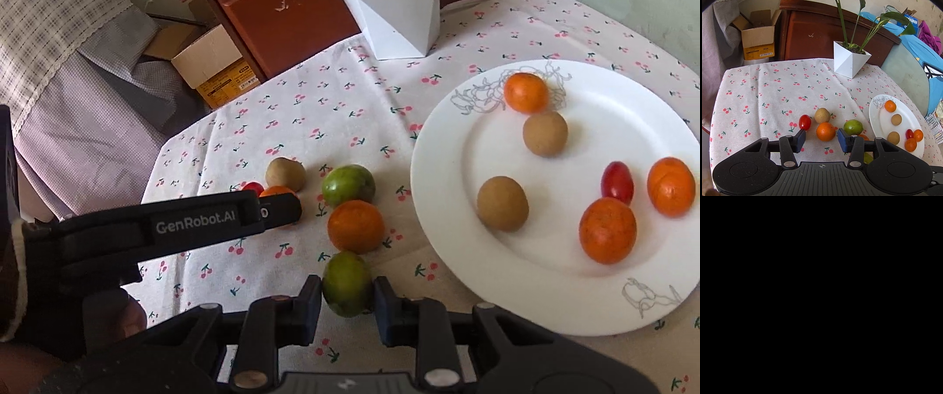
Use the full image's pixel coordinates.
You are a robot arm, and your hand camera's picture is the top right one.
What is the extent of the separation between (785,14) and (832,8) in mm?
119

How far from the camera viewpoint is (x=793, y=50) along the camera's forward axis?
0.287 meters

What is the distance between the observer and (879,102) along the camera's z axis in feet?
0.845

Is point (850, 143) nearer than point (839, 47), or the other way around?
point (850, 143)

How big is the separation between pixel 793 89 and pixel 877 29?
27.4cm

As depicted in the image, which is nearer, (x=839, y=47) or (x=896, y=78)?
(x=839, y=47)

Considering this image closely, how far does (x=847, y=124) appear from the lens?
18.2 centimetres

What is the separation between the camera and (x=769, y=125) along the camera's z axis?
16.2cm

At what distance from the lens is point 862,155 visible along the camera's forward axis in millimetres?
69

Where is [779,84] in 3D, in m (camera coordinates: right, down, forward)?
(-0.094, -0.042, 0.227)

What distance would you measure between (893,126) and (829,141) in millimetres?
164

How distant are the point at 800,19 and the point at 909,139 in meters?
0.383

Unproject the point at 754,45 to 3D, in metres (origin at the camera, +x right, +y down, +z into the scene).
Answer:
(-0.247, -0.213, 0.310)

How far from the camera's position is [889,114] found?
252mm

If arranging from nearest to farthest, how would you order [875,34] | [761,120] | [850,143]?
[850,143] → [761,120] → [875,34]

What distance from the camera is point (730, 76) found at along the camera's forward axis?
7.84 inches

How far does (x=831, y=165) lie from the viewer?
0.061 m

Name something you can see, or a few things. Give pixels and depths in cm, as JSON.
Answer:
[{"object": "orange", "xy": [825, 131], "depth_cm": 15.9}, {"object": "cherry-print tablecloth", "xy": [780, 96], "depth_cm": 20.7}, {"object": "white faceted planter", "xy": [848, 63], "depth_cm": 27.6}, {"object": "red tomato", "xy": [804, 122], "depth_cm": 16.9}, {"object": "brown fruit", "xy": [822, 115], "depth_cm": 17.7}]
